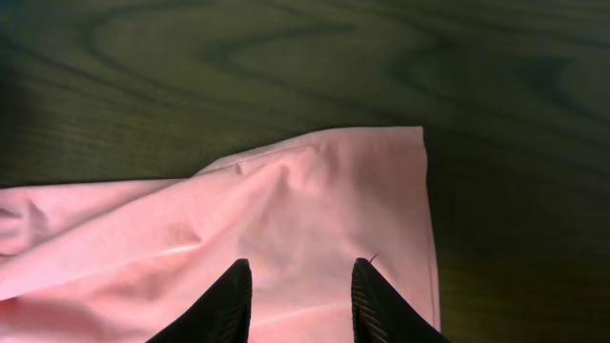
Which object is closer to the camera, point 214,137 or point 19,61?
point 214,137

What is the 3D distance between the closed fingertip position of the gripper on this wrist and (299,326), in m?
0.111

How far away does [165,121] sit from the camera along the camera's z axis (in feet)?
0.721

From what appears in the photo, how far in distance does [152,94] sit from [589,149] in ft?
0.987

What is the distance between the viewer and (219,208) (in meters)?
0.200

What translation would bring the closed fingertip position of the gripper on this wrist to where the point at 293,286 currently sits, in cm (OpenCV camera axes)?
(-0.5, 3.8, 9.8)

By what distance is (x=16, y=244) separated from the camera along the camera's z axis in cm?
20.7

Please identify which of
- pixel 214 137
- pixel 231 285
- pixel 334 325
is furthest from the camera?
pixel 214 137

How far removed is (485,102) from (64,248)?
0.942ft

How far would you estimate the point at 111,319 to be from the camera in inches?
7.34

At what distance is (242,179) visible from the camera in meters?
0.201

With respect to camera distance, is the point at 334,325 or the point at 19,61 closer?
the point at 334,325

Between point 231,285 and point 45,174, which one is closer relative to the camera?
point 231,285

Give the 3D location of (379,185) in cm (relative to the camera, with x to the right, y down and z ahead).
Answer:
(5.1, 1.0, 20.2)

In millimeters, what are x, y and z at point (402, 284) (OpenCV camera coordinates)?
(62, 70, 189)

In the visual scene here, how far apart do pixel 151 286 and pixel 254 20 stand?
0.199m

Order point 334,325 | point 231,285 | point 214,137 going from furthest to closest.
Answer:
point 214,137 > point 334,325 > point 231,285

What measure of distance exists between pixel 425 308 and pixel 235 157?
5.93 inches

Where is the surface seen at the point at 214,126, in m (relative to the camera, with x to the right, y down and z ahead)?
(-0.061, -0.031, 0.217)

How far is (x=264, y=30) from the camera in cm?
23.0

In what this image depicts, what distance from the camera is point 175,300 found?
19.0 cm

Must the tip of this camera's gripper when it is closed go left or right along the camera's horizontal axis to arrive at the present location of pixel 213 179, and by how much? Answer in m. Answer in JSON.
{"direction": "left", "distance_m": 0.056}

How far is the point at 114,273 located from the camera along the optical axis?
0.627 feet

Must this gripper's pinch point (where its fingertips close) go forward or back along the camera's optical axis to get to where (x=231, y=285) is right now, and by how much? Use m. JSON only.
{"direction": "back", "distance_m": 0.020}

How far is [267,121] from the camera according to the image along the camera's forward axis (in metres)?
0.216

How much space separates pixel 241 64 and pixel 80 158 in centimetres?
13.3

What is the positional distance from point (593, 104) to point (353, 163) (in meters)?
0.166
